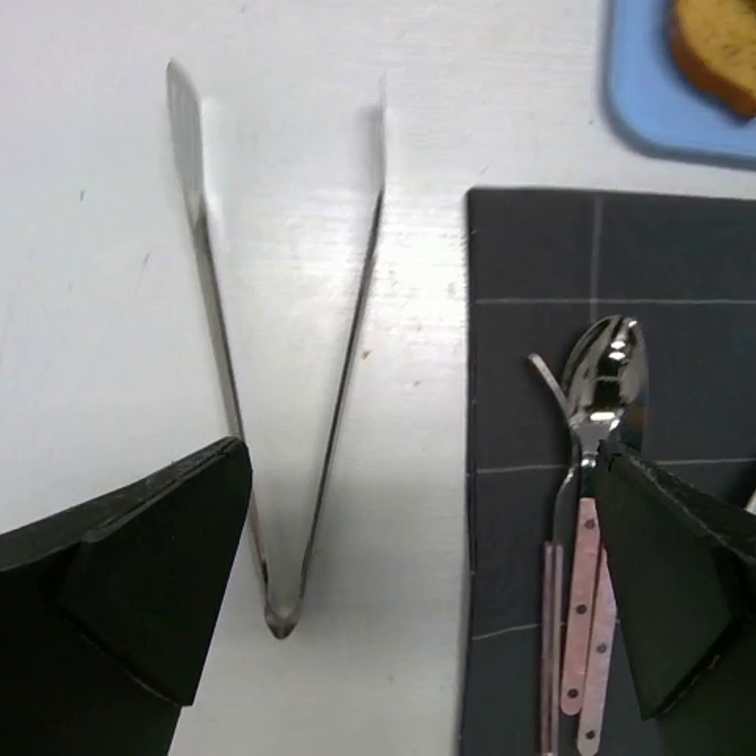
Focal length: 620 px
Operator: Seen through the front of a slide of this image, which side holds the bread at (731, 51), left or right?
Robot: right
Operator: After a horizontal flip of this frame, like a selfie preview, where would the bread at (731, 51) appear: right or left?
Robot: left
